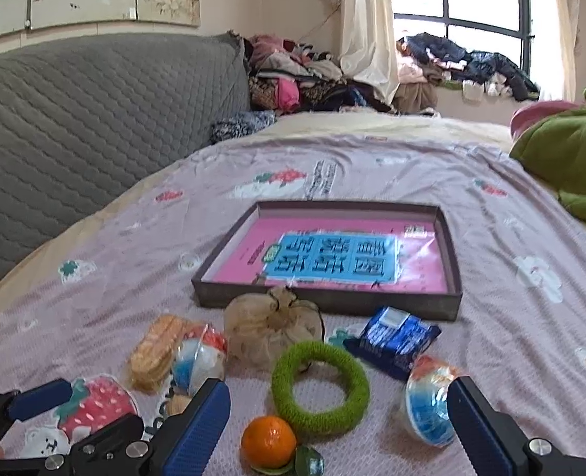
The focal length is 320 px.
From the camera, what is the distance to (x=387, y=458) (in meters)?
0.169

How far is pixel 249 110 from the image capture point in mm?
1778

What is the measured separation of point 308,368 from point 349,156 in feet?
2.114

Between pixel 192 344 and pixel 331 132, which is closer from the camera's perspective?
pixel 192 344

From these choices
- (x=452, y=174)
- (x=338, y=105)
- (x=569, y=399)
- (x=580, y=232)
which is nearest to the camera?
(x=569, y=399)

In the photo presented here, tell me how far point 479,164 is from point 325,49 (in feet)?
7.252

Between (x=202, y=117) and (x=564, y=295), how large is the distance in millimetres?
1415

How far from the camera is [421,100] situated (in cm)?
239.7

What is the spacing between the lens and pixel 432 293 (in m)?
0.285

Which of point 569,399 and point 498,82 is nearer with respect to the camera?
point 569,399

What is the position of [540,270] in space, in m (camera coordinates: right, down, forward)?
(0.320, 0.029, 0.330)

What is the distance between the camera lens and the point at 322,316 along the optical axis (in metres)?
0.320

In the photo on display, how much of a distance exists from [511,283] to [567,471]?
338mm

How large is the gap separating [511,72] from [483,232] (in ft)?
8.895

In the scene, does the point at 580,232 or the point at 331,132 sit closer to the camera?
the point at 580,232

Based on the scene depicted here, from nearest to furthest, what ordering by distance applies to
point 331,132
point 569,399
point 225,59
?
point 569,399 → point 331,132 → point 225,59

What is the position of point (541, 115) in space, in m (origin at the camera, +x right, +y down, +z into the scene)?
(0.632, -0.369, 0.632)

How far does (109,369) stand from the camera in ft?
0.909

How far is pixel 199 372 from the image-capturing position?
0.767ft

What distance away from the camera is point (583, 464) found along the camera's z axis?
4.2 cm

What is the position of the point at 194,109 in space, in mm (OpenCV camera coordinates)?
(-436, -566, 1278)

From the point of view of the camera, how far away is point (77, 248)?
1.794ft

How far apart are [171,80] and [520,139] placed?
1.233m
